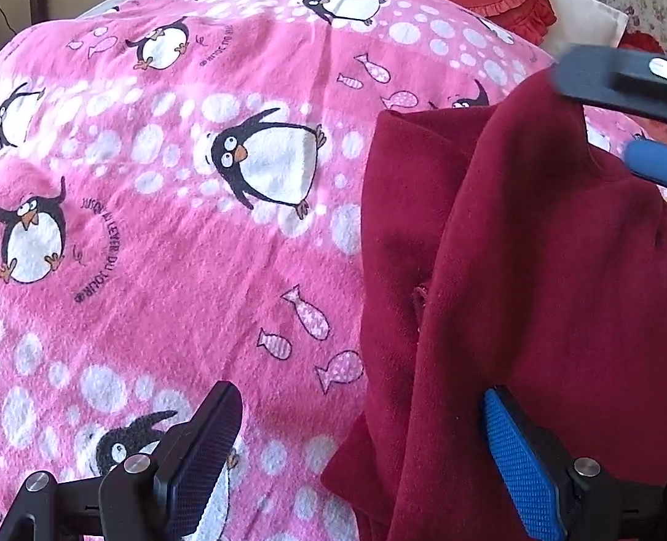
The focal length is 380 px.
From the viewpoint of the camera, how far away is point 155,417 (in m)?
0.116

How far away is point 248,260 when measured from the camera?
15.2 cm

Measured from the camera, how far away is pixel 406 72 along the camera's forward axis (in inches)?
7.33

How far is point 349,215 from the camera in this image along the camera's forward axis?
16.4 cm

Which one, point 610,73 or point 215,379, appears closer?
point 610,73

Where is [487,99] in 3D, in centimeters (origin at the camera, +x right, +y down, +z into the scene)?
(8.5, -10.0, 18.8)

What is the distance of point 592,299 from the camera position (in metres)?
0.127

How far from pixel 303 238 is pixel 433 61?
0.133m

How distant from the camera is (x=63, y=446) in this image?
98 mm

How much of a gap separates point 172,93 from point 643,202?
25.1 centimetres

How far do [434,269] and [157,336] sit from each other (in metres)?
0.100

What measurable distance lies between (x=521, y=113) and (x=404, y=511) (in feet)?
0.468

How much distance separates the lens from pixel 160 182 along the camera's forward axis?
15.6 cm

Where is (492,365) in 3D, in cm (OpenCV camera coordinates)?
(5.1, 3.0, 11.2)

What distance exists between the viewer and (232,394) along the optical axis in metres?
0.106

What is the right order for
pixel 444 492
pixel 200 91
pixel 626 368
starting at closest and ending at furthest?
pixel 444 492 → pixel 626 368 → pixel 200 91

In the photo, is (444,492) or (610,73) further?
(444,492)

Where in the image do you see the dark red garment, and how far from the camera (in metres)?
(580, 325), 0.123 metres

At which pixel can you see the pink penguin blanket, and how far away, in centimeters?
[129, 239], 14.2 centimeters
